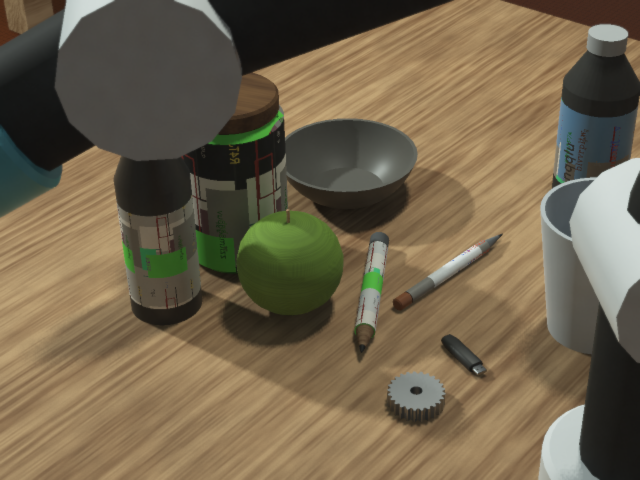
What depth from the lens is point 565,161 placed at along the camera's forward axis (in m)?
0.976

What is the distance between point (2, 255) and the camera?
94.9 cm

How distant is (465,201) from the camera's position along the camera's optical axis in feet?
3.275

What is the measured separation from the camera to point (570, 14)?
2.931m

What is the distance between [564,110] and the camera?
0.958 meters

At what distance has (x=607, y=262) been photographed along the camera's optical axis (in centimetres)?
60.9

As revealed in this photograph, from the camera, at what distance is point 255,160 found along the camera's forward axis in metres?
0.864

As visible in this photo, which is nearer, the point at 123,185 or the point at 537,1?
the point at 123,185

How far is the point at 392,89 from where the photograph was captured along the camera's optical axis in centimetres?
116.0

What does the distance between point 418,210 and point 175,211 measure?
24.3 cm

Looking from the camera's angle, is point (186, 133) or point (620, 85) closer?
point (186, 133)

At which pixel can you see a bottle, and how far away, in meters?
(159,239), 0.830 meters

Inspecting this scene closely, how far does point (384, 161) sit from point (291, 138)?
81 mm

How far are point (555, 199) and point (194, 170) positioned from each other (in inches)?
10.11

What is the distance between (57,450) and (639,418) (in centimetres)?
36.2

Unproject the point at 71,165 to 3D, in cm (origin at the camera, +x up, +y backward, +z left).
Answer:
(6.5, -105.8, 21.7)

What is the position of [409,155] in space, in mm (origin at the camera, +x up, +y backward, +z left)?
(70, -1002, -74)

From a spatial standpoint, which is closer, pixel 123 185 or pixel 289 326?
pixel 123 185
